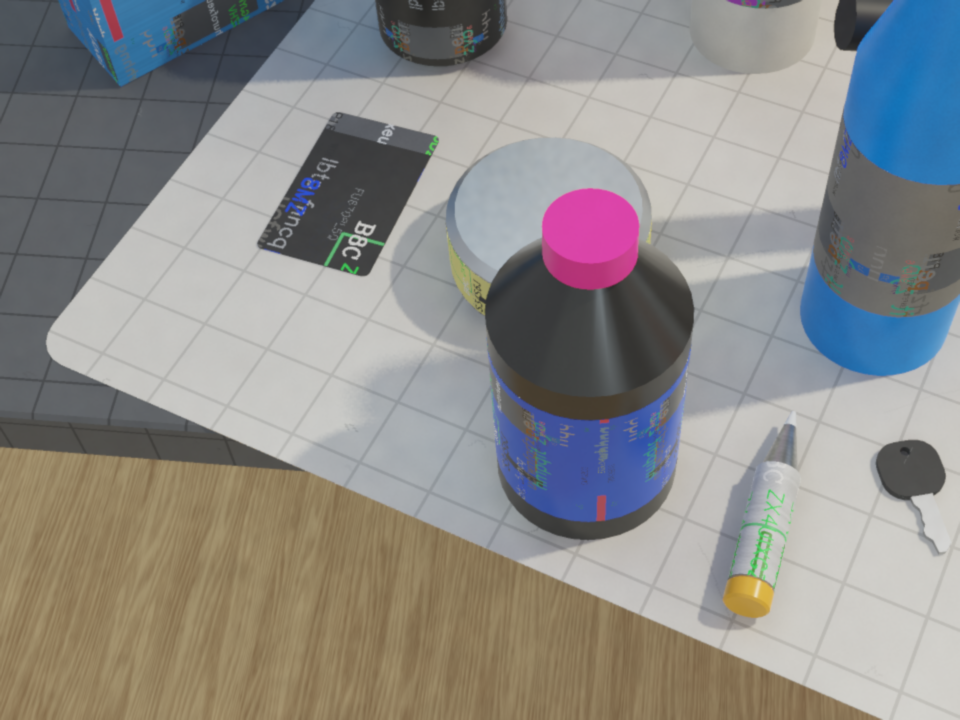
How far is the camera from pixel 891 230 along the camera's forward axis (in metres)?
0.50

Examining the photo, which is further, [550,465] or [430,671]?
[430,671]

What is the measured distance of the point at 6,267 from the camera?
62.7 centimetres

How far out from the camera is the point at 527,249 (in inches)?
18.74

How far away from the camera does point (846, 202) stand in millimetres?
509

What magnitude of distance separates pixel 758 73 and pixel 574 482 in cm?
26.3

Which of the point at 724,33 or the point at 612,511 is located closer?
the point at 612,511

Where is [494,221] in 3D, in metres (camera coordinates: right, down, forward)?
(0.006, -0.057, 0.581)

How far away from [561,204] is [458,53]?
24.8cm

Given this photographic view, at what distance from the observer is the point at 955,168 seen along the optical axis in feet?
1.54

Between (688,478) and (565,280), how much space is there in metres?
0.14

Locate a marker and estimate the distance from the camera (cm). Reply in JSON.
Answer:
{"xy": [765, 528], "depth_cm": 51.6}

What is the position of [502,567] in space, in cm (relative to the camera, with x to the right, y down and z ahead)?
(1.9, 17.8, 122.1)

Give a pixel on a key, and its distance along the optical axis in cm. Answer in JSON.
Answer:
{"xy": [916, 483], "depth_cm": 53.9}

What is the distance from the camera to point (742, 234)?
61.5 centimetres

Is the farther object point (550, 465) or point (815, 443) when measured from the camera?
point (815, 443)

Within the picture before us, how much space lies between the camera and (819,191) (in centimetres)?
62.7

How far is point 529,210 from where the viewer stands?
1.915 ft

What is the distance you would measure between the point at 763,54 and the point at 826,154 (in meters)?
0.06
